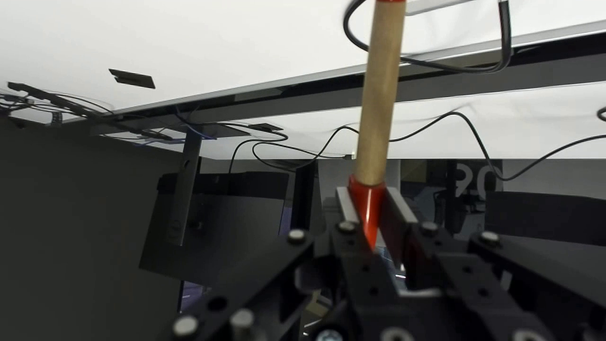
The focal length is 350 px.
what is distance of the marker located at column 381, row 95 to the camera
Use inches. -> 5.9 inches
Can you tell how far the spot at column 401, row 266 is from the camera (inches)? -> 5.6 inches
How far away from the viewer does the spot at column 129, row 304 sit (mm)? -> 1657 millimeters
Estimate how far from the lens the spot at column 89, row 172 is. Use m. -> 1.477 meters
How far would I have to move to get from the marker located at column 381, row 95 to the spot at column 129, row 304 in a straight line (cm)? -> 186.2 centimeters
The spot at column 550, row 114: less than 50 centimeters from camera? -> no
